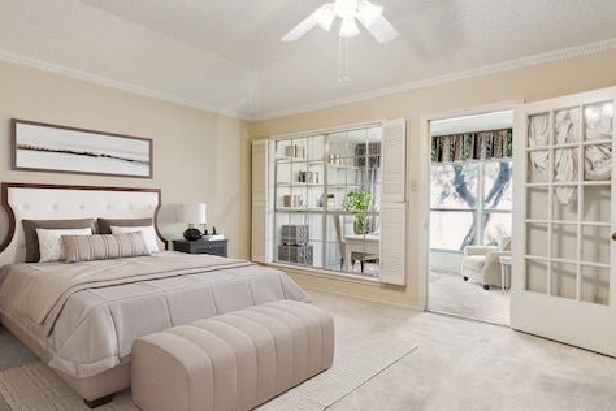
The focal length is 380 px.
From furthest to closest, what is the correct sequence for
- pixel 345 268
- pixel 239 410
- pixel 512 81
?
1. pixel 345 268
2. pixel 512 81
3. pixel 239 410

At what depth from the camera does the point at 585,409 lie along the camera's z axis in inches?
93.4

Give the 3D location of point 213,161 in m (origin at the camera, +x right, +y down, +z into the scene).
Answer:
(-1.41, -0.65, 5.62)

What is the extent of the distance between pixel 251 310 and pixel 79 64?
333 cm

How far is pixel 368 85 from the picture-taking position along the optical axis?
15.5 feet

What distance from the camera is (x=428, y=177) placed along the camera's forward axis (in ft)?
14.5

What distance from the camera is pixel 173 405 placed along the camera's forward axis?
1.90 meters

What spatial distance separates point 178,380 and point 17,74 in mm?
3612

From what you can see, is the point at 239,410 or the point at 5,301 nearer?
the point at 239,410

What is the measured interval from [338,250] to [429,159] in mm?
1957

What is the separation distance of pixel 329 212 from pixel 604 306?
3.21 meters

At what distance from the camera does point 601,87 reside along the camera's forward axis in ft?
11.3

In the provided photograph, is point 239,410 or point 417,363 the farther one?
point 417,363

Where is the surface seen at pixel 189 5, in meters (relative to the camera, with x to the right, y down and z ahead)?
(-1.01, -1.69, 3.15)

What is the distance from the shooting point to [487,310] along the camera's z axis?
15.1 feet

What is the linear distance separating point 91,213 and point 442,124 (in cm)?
552

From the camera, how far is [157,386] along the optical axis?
1991 millimetres

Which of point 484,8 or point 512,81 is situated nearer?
point 484,8

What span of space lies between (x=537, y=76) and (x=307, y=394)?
3.55m

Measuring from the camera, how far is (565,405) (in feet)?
7.91

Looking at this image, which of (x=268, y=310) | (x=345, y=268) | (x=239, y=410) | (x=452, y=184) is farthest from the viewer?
(x=452, y=184)

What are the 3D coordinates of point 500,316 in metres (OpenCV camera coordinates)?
(2.09, 1.20, 4.31)

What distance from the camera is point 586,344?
132 inches
